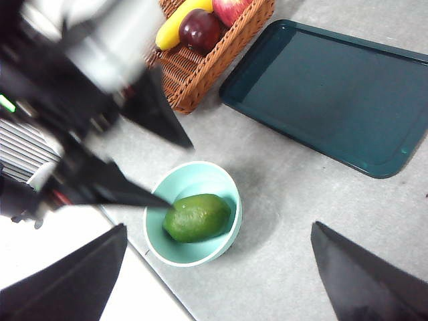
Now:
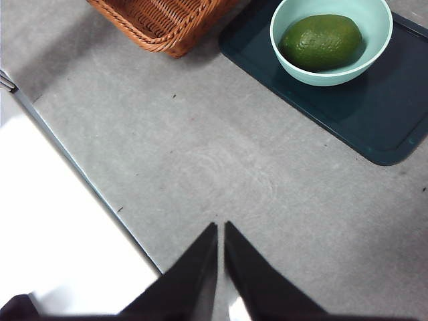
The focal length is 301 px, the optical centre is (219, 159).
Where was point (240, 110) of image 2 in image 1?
[243, 148]
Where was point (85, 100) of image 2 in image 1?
[116, 161]
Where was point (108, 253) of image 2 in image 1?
[138, 293]
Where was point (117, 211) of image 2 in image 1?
[144, 254]
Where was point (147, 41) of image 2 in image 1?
hidden
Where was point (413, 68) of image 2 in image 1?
[396, 85]
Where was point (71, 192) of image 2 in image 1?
hidden
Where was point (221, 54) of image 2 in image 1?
[222, 104]
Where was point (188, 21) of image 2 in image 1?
[188, 83]
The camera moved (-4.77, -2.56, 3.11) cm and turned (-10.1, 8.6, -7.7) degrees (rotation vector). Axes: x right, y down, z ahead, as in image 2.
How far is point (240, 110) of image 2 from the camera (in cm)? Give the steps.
In image 1: (243, 148)
Lens distortion: small
With the camera's turn undone = (243, 148) rotated by (10.1, -8.6, 7.7) degrees = (203, 94)
Shift in x = 203 - 240 = -37 px
Pixels from centre = 203 - 219 = -16 px
Depth = (focal length * move right - pixels from centre * move ahead) / shift = (301 * (-4.77) - (-16) * 3.11) / (-37) = (-1435.77 - (-49.76)) / (-37) = -1386.01 / (-37) = 37.5 cm
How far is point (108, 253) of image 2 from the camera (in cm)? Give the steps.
In image 1: (138, 293)
Lens distortion: small
With the camera's turn undone = (138, 293) rotated by (10.1, -8.6, 7.7) degrees = (79, 224)
Shift in x = 79 - 108 = -29 px
Pixels from centre = 79 - 219 = -140 px
Depth = (focal length * move right - pixels from centre * move ahead) / shift = (301 * (-4.77) - (-140) * 3.11) / (-29) = (-1435.77 - (-435.4)) / (-29) = -1000.37 / (-29) = 34.5 cm
